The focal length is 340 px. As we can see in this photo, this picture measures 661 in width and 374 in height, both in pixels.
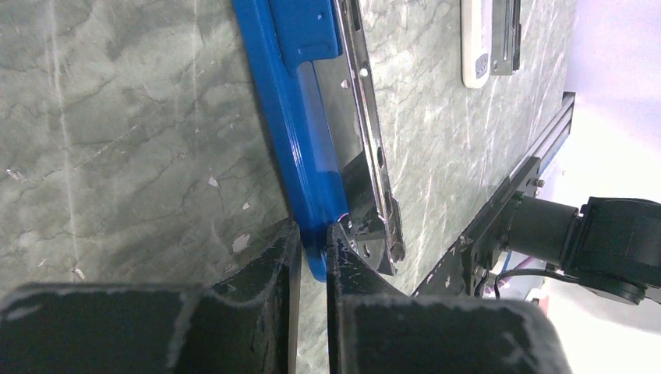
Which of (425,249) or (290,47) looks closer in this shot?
(290,47)

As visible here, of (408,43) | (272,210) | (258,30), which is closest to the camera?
(258,30)

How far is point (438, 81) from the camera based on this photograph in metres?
0.217

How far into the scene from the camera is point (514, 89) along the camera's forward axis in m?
0.325

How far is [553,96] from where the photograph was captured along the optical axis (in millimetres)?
436

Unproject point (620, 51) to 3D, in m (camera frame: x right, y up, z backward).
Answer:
(0.401, 0.190, -0.458)

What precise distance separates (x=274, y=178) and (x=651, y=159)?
619 millimetres

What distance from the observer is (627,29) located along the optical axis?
443 mm

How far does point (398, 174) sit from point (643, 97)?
49.0 centimetres

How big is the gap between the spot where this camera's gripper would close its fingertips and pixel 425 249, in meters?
0.139

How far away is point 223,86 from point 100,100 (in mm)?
37

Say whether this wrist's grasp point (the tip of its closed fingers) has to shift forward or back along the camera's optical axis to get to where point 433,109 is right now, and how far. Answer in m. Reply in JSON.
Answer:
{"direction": "forward", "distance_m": 0.072}

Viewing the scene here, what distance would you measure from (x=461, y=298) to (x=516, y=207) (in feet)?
1.208

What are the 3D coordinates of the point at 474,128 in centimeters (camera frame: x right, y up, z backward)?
(11.9, 4.9, -27.6)

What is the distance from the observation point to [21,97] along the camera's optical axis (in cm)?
8.0

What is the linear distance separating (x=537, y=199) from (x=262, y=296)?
369 mm

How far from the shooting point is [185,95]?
10.7cm

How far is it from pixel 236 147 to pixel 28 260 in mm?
67

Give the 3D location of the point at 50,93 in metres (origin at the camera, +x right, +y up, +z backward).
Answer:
(-0.070, 0.024, -0.083)

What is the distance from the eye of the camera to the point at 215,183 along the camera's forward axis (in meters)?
0.121

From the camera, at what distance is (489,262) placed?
345 mm

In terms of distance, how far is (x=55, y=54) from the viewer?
0.082 m

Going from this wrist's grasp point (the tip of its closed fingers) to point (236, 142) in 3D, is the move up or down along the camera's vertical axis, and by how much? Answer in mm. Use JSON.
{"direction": "up", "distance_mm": 34}

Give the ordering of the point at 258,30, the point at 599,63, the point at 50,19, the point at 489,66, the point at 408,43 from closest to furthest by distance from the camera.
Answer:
the point at 50,19
the point at 258,30
the point at 408,43
the point at 489,66
the point at 599,63

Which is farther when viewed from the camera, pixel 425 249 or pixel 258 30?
pixel 425 249

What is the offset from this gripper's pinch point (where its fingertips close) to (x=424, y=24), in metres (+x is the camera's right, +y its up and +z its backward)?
(0.060, 0.112, -0.042)

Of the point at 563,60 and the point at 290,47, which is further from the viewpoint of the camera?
the point at 563,60
